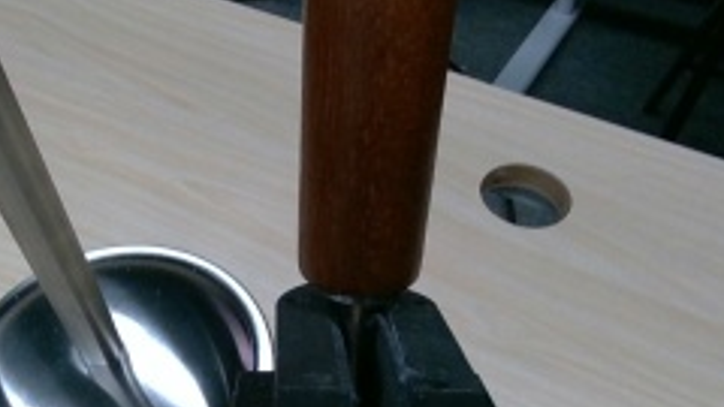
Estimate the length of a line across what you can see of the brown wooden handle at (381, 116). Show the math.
Physical size ~ 1.8 cm
Edges: (302, 114), (438, 118)
Apparent size = sqrt((438 - 302)**2 + (118 - 114)**2) = 136 px
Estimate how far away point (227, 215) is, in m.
0.362
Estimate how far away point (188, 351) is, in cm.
30.5
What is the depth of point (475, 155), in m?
0.390
